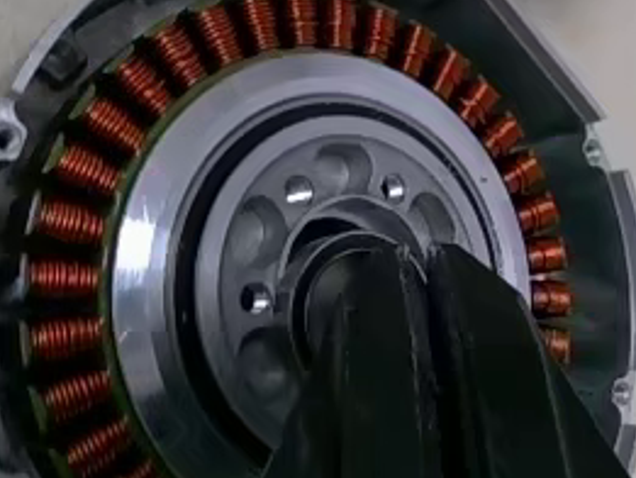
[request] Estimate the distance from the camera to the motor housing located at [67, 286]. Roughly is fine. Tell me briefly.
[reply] Looks like 98 millimetres.
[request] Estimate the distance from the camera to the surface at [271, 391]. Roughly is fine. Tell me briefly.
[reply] Looks like 100 millimetres.
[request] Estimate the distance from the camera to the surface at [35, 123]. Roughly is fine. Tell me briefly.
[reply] Looks like 98 millimetres.
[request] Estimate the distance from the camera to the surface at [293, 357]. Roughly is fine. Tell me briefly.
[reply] Looks like 97 millimetres.
